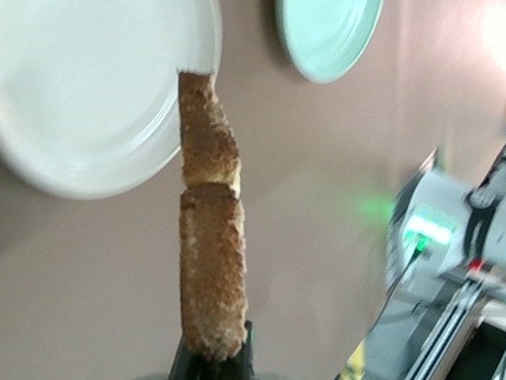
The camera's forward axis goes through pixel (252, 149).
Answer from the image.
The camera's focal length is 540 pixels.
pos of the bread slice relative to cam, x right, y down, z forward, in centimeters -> [-1.0, 2.3, 13.5]
